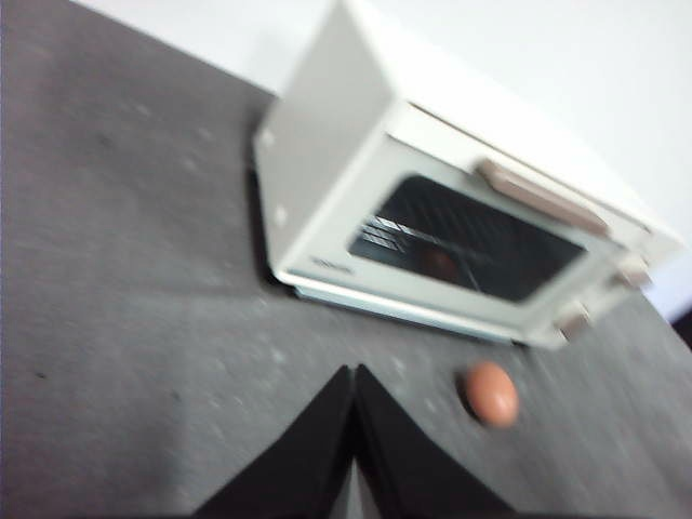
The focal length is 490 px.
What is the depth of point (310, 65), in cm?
43.1
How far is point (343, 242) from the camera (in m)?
0.379
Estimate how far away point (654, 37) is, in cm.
77.6
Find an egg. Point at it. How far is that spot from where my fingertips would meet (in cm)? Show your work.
Where the fingertips would meet: pixel (358, 378), depth ≈ 12.3 cm
Egg: pixel (492, 393), depth ≈ 44.1 cm
Ahead = object depth - fingertip depth = 44.1 - 12.3 = 31.8 cm
Right of the fingertips ≈ 12.3 cm
Down from the fingertips ≈ 8.9 cm
Straight-line distance = √(ahead² + right² + down²) = √(31.8² + 12.3² + 8.9²) = 35.2 cm
